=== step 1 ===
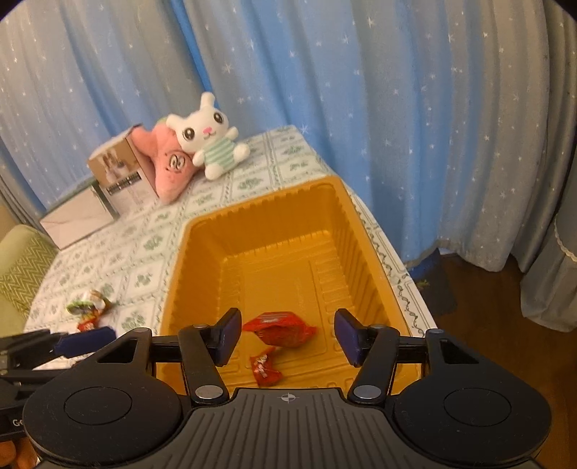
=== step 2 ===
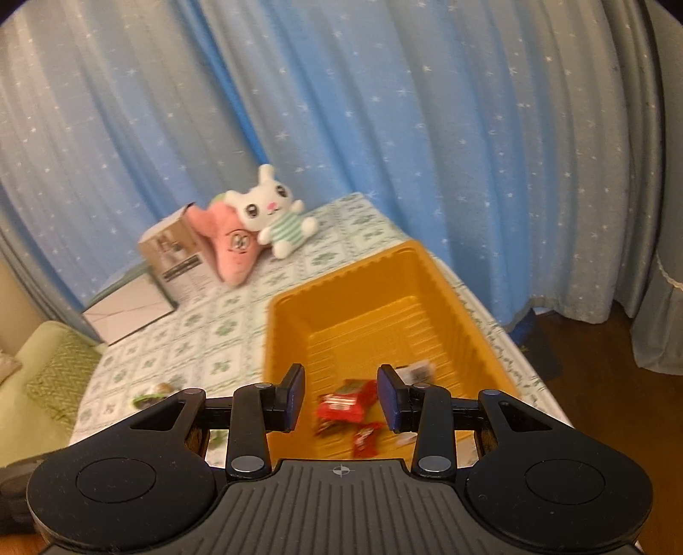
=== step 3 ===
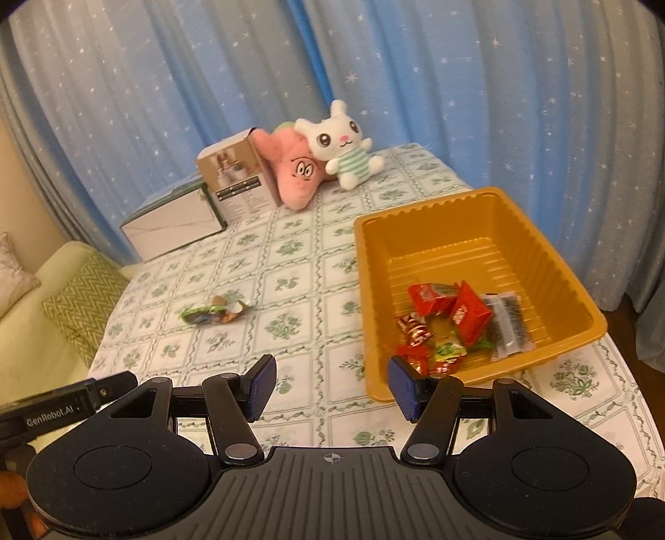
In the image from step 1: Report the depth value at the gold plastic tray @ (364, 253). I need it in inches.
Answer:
9.3 inches
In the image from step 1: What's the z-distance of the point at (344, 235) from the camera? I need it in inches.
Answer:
11.5 inches
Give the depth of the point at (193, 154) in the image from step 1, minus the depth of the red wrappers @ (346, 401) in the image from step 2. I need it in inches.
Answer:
11.3 inches
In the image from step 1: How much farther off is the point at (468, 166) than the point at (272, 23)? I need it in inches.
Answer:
10.0 inches
